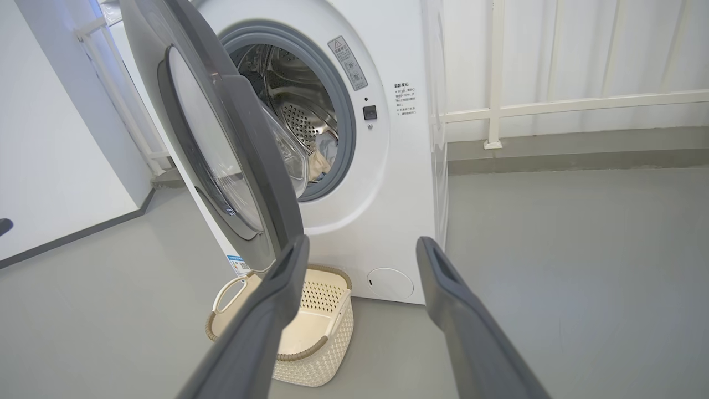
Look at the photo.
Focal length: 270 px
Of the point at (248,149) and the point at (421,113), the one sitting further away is the point at (421,113).
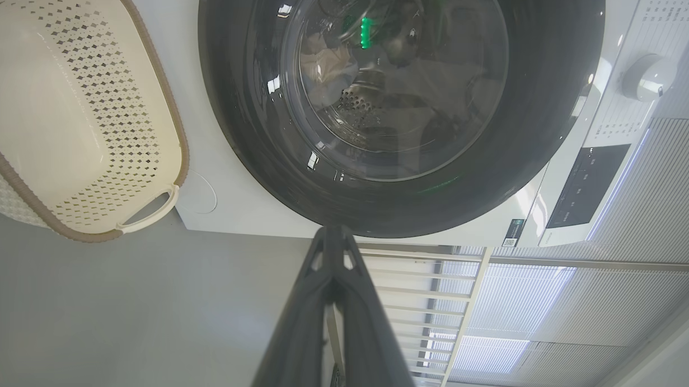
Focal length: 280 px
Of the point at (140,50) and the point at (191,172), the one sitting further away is the point at (191,172).
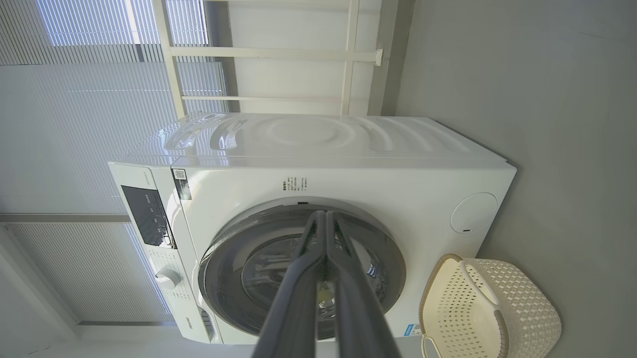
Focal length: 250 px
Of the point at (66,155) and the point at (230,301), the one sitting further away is the point at (66,155).
